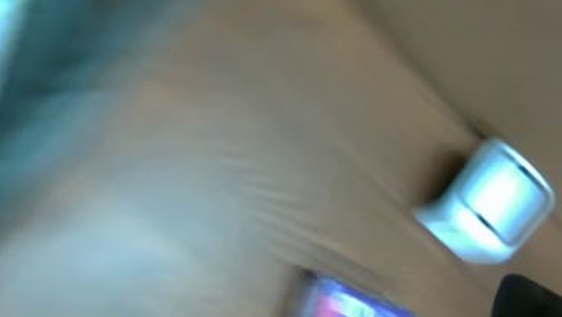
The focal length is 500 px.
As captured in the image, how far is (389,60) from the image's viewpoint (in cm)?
65.9

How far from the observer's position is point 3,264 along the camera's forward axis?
0.420 metres

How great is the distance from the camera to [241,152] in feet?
1.781

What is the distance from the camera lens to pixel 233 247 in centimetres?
53.1

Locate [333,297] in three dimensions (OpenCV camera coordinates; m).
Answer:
(0.051, 0.142, 0.528)

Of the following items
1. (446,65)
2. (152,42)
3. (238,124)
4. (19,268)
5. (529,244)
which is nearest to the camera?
(19,268)

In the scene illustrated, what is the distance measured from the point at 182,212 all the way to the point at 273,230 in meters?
0.107

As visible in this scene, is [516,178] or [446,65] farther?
[446,65]

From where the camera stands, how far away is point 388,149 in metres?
0.645

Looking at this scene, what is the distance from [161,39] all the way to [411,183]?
361 millimetres

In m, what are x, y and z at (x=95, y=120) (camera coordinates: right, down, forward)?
(-0.181, -0.037, 0.467)

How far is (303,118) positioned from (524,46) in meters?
0.262

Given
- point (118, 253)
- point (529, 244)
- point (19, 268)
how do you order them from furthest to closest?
1. point (529, 244)
2. point (118, 253)
3. point (19, 268)

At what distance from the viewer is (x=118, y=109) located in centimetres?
47.9

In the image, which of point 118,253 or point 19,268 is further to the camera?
point 118,253

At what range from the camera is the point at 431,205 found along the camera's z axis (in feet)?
2.194

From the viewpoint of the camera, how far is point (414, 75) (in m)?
0.678

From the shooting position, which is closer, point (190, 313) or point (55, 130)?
point (55, 130)

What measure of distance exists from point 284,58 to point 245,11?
0.231ft

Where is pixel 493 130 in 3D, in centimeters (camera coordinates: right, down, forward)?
(29.0, -3.9, 72.3)

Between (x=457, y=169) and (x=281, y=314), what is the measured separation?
0.318 m

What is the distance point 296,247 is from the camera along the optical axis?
1.865 ft

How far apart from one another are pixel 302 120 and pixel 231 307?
0.725 ft
